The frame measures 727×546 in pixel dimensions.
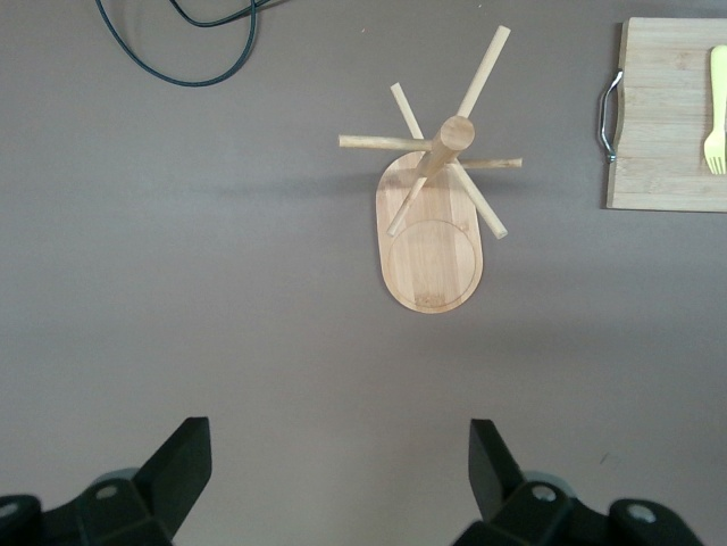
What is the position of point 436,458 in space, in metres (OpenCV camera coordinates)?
(0.101, 0.263, 0.639)

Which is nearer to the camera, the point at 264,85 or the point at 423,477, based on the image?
the point at 264,85

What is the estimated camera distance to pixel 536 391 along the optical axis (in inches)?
24.59

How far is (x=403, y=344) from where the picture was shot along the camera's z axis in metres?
0.621

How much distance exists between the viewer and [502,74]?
0.579m

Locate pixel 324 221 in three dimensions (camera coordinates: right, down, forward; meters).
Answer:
(-0.059, -0.077, 0.605)

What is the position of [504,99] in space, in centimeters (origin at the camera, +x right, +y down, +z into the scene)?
(18.3, -23.7, 58.3)

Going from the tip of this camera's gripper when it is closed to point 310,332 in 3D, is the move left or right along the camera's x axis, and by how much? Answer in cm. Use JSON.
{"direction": "left", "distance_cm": 6.9}

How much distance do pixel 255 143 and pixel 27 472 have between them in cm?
59.3

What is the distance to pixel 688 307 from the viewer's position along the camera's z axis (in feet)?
1.991

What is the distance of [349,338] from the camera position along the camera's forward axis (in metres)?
0.622

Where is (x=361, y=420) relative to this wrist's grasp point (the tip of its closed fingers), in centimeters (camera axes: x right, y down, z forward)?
(0.3, 14.3, 47.0)

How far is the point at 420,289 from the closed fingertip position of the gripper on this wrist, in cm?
45.0

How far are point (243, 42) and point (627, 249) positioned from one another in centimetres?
58.9

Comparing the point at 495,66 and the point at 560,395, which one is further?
the point at 560,395

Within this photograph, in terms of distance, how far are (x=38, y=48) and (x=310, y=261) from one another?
1.513 ft

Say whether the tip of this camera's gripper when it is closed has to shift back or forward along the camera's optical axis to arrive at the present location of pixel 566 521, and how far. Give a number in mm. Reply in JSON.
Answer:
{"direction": "back", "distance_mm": 68}

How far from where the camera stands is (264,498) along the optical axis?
25.62 inches

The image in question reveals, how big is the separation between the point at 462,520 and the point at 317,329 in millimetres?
358

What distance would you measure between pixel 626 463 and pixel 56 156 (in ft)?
3.005

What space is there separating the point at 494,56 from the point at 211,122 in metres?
0.410

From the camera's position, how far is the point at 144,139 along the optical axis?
1.959 feet

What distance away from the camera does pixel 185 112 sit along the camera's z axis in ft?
1.943

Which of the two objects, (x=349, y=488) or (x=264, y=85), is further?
(x=349, y=488)

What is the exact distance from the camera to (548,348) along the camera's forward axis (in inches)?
24.31
